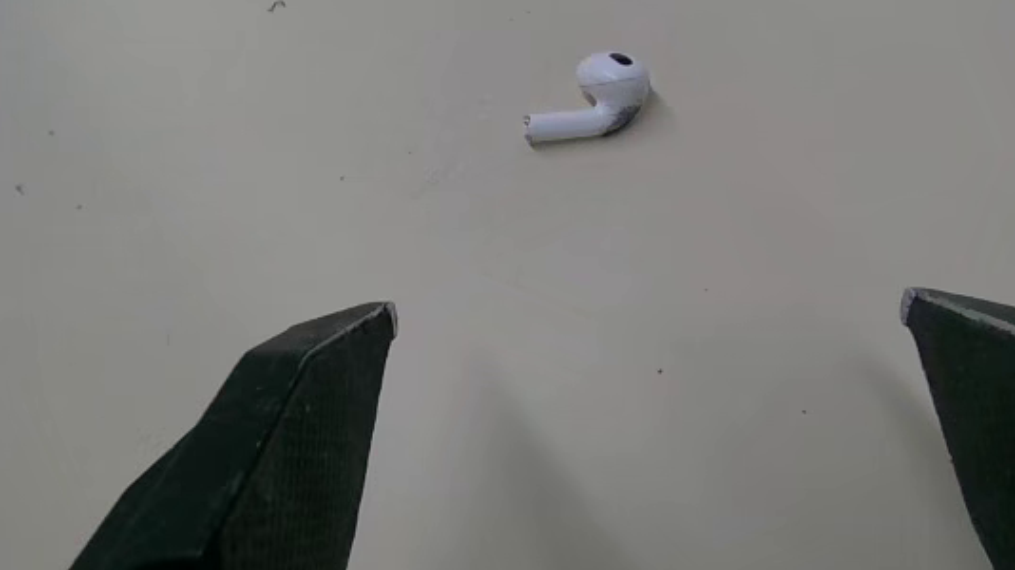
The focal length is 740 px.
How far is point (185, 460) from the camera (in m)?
0.061
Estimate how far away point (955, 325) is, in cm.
9.1
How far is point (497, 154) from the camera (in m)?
0.173
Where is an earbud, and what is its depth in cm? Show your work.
Pixel: (614, 82)
Endpoints: (554, 142), (636, 62)
Apparent size = √((636 - 554)² + (142 - 62)²) = 115 px
True size ≈ 2.6 cm
Distance from the camera = focal length × true size / apparent size = 740 × 2.6 / 115 = 16.7 cm
